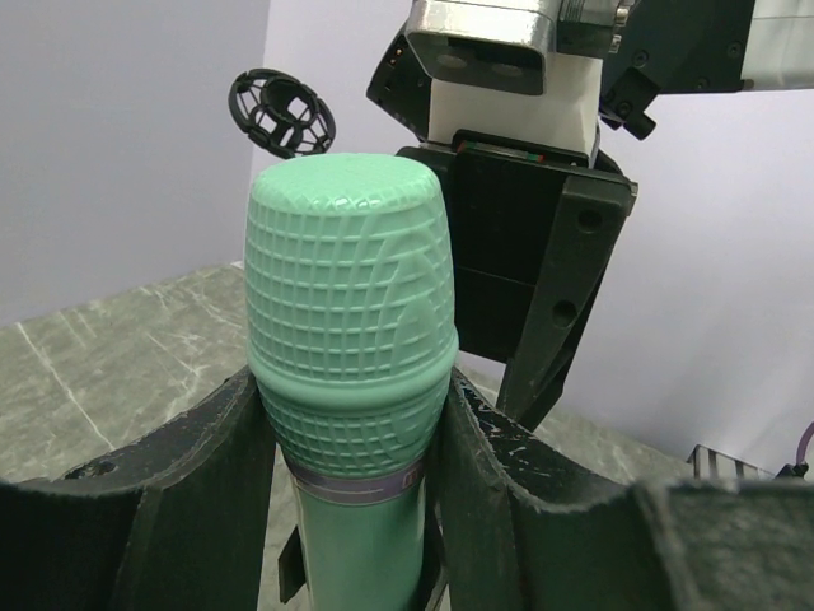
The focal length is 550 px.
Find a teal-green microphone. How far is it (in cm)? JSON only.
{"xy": [350, 260], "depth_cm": 8.9}
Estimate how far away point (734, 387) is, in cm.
62.4
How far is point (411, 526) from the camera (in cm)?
13.5
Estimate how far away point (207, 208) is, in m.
0.80
